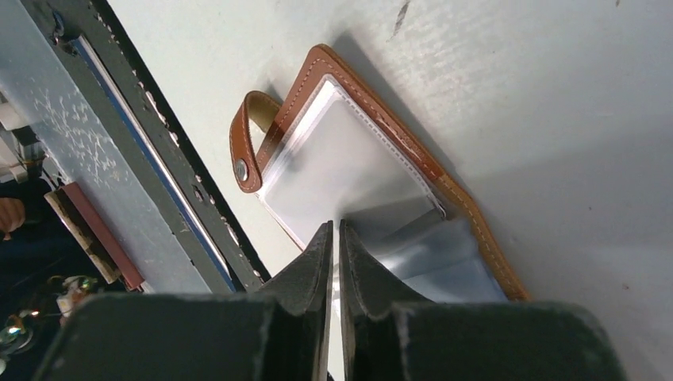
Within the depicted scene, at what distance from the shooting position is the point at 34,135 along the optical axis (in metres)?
0.56

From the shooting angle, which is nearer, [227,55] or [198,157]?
[227,55]

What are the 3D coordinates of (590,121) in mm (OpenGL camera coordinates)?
(58, 16, -79)

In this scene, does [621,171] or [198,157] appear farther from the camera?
[198,157]

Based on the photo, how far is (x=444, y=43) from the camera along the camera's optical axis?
0.09 meters

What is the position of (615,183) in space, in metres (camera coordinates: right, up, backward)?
(0.067, 0.002, -0.082)

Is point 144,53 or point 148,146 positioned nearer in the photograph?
point 144,53

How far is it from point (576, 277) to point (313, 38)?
11.2 cm

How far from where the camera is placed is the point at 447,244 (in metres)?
0.12

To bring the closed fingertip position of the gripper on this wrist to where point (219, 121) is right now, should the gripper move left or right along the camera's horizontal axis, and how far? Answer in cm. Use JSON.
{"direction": "left", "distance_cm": 6.3}

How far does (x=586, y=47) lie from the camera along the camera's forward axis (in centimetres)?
7.2

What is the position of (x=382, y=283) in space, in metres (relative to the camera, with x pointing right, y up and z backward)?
(0.010, -0.022, -0.081)

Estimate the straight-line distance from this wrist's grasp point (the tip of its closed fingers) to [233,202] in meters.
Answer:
0.10

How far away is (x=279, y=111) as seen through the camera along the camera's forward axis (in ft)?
0.45

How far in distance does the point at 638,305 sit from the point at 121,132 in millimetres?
332

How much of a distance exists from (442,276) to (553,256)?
36mm

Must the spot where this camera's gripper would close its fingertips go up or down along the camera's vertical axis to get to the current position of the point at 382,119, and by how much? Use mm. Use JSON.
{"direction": "up", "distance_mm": 40}

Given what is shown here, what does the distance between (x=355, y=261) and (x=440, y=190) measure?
3.7cm

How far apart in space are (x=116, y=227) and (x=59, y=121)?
17.7 centimetres

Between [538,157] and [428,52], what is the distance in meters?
0.04

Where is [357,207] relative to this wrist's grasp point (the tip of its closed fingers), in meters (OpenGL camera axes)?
(0.009, 0.010, 0.010)

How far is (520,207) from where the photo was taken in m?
0.10

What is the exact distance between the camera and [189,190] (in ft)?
0.84

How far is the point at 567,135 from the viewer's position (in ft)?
0.27

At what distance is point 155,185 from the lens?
290mm

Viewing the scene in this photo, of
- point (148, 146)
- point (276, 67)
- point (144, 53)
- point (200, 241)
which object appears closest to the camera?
point (276, 67)

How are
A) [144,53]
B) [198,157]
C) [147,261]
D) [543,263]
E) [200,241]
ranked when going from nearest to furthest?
[543,263] < [144,53] < [198,157] < [200,241] < [147,261]
